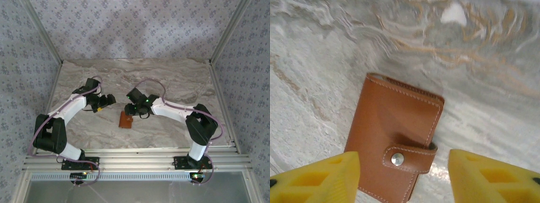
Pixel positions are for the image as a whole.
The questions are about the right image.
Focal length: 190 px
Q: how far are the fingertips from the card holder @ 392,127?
Approximately 61 mm
